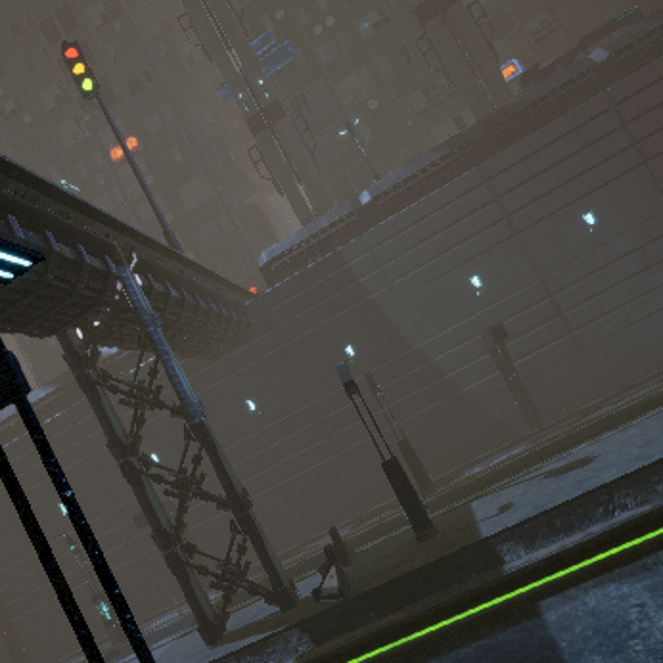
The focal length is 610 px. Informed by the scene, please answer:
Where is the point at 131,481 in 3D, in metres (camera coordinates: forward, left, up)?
(17.32, 5.93, -4.51)

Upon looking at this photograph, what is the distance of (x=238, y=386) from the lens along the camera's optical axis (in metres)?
30.7

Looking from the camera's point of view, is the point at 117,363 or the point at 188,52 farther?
the point at 188,52

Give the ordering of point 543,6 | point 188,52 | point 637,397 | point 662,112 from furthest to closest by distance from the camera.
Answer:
point 188,52 > point 543,6 > point 662,112 > point 637,397

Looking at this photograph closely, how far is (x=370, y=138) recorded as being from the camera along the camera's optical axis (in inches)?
1683

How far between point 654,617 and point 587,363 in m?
20.5

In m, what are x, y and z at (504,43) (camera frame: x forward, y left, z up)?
(42.77, -10.82, 17.79)

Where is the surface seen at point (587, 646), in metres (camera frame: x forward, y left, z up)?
(9.43, -4.08, -5.08)

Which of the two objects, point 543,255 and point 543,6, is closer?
point 543,255

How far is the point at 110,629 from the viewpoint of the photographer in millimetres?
25586

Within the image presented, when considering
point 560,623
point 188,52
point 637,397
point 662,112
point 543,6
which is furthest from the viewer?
point 188,52

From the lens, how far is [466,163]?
30.7 meters

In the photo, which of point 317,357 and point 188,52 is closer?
point 317,357

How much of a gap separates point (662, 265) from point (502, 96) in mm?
12421

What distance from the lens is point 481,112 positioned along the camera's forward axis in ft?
114

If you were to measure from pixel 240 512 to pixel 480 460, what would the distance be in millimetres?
13745

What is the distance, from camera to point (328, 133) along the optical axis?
41.6m

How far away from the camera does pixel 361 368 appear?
30042mm

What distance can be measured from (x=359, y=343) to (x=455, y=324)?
4.60 meters

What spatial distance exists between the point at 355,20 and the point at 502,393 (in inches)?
1101

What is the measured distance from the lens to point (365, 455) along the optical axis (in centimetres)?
2936

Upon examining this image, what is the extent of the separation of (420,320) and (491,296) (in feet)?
11.1

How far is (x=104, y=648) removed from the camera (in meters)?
26.4
